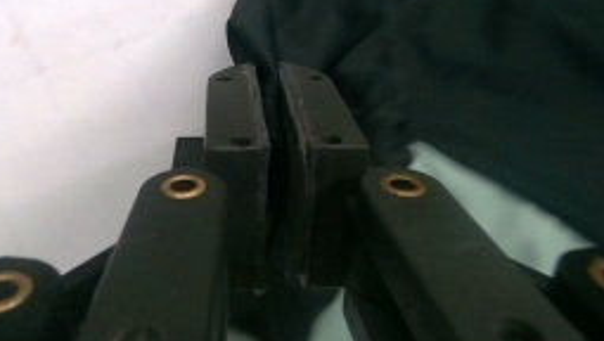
What distance separates the point at (517, 72) from the camera? -> ~21.2cm
What's the distance to the point at (268, 166) from the camera position? -> ~9.5cm
Determine whether the point at (254, 5) is positioned at a distance of less than 10cm from the camera. Reply YES or NO. -> NO
Give me the depth of the point at (219, 43). -> ~20.2cm
How far from the camera would you say the point at (214, 176) is? -> ~7.9cm
What depth would a depth sensor at the camera report for the point at (572, 323)? -> ~6.6cm
Can you estimate how far the point at (268, 166) is from the point at (162, 192)? -> ~2.5cm
